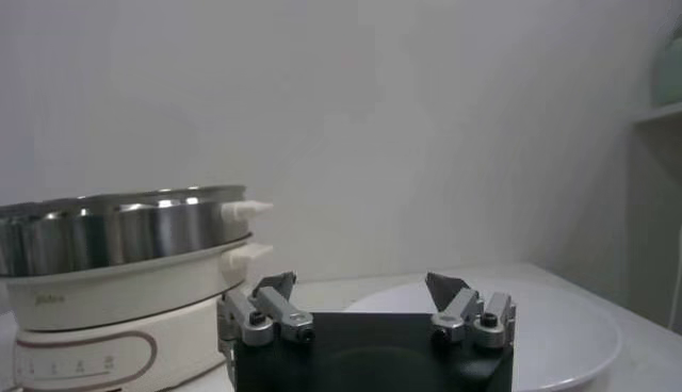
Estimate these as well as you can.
Would you say the point at (x=591, y=362) lies more than 60cm from where the camera is?

no

Estimate depth: the point at (x=227, y=114). In cm, please. Reply in plain English.

Roughly 78.9cm.

How far does the point at (x=519, y=164) lie from the point of view of this shot (cm)? Reply in plain English.

Somewhere near 76.7cm.

Depth estimate for the point at (x=556, y=263), please. In cm, please. Reply in plain English.

77.3cm, roughly.

